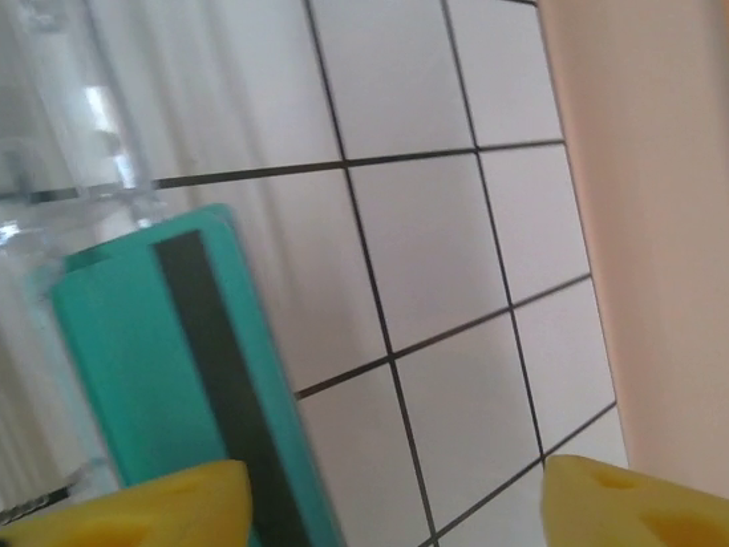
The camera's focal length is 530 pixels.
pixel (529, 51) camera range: 36.3 cm
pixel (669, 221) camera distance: 35.8 cm
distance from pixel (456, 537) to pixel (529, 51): 31.6 cm
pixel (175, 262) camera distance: 10.3 cm
